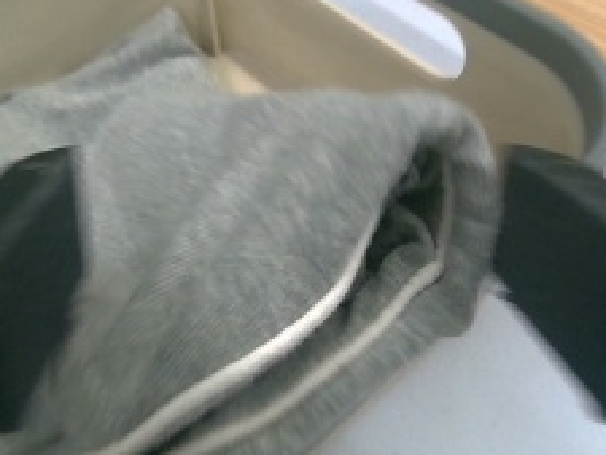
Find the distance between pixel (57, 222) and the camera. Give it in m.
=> 0.085
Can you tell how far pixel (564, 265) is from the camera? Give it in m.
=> 0.092
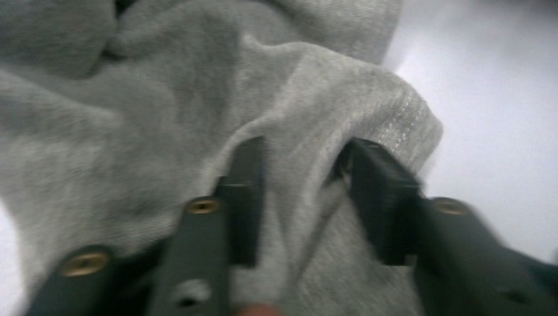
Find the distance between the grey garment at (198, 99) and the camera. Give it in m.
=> 0.124
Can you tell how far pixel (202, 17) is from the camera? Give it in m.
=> 0.132
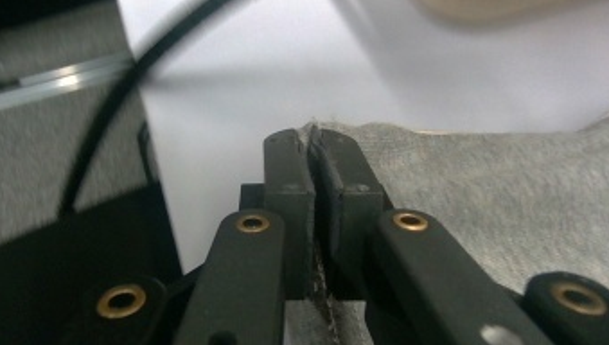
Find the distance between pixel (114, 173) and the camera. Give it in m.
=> 0.949
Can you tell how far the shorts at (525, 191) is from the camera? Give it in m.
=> 0.140
